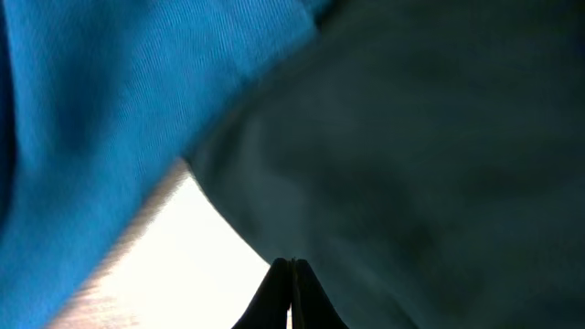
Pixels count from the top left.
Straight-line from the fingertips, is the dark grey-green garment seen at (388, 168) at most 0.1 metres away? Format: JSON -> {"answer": true}
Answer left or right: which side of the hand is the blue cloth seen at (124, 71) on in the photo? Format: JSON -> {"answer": "left"}
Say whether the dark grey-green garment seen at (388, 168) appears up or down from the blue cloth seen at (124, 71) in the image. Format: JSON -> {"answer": "down"}
